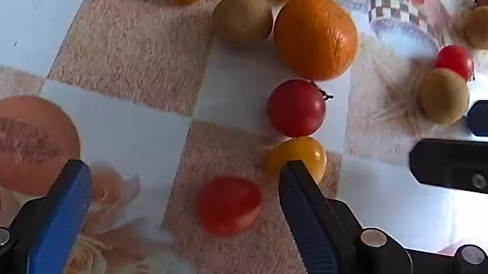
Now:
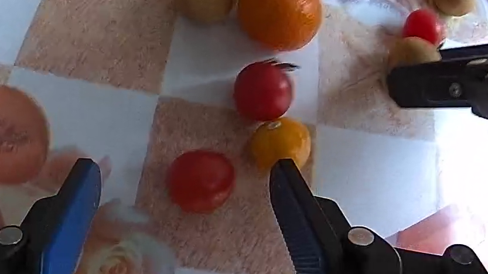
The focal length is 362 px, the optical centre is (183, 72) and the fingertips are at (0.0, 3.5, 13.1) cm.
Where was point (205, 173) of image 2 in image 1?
[233, 197]
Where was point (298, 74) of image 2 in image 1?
[329, 102]
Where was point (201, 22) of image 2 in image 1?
[238, 47]
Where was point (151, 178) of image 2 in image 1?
[179, 200]
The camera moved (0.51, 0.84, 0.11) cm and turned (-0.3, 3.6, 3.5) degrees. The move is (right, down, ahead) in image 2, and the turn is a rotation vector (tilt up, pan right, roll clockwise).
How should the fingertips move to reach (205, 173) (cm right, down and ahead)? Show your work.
In image 1: (233, 197)
Lens distortion: too large to triangulate
Depth ≈ 11.4 cm
Right of the camera = (x - centre x) * depth / focal length = (205 - 183) * 11.4 / 362 = 0.7 cm
Down from the camera = (y - centre y) * depth / focal length = (173 - 72) * 11.4 / 362 = 3.2 cm
Offset = (right, down, depth) - fingertips = (0.7, 3.2, 11.4) - (0.0, 3.5, 13.1) = (0.7, -0.3, -1.7) cm
Between the fingers? yes
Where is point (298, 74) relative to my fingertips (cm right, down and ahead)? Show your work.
In image 1: (329, 102)
Lens distortion: too large to triangulate
Depth ≈ 15.1 cm
Right of the camera ≈ 5.0 cm
Down from the camera ≈ 0.1 cm
Offset = (right, down, depth) - fingertips = (5.0, 0.1, 15.1) - (0.0, 3.5, 13.1) = (5.0, -3.4, 2.0) cm
Between the fingers? no
